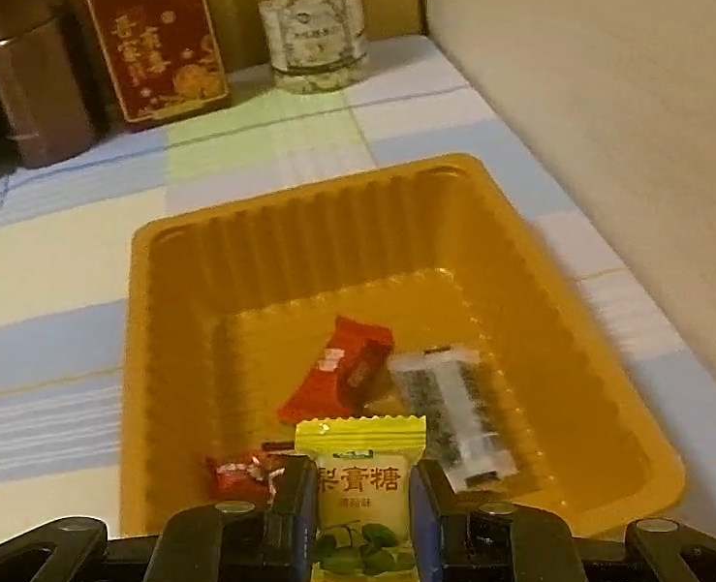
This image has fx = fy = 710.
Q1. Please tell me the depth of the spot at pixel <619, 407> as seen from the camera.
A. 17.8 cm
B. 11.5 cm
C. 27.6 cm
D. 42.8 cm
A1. C. 27.6 cm

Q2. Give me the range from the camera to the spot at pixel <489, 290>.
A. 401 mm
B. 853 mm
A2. A. 401 mm

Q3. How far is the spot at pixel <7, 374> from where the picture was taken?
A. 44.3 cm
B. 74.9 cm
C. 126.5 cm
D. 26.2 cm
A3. A. 44.3 cm

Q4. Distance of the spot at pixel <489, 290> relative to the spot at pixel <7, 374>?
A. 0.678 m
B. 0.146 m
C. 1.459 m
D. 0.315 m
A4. D. 0.315 m

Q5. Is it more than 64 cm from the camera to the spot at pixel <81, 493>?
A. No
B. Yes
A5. A. No

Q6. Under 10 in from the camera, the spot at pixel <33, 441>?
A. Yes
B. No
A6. B. No

